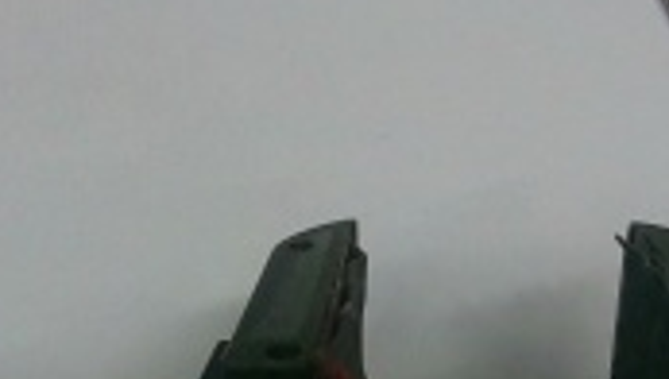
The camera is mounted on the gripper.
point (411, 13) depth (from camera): 16.5 centimetres
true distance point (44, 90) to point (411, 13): 6.9 centimetres
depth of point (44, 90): 15.9 centimetres
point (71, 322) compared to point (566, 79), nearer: point (71, 322)
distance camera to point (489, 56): 15.6 centimetres
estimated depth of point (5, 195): 14.4 centimetres
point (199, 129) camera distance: 15.0 centimetres
